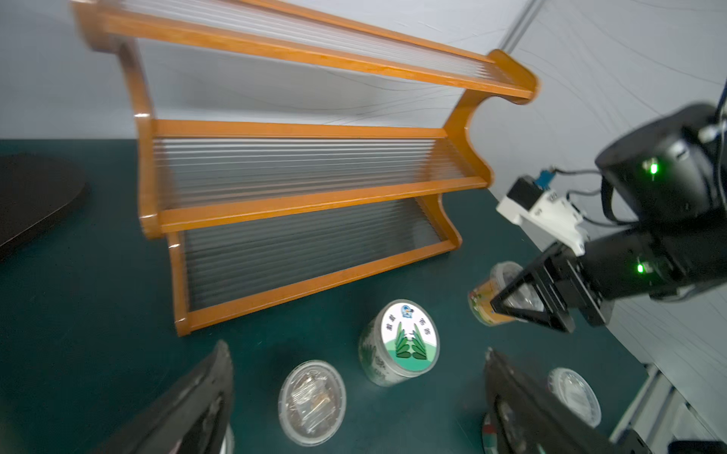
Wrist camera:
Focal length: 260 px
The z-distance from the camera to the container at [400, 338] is 31 centimetres.
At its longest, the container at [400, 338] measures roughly 11 centimetres.
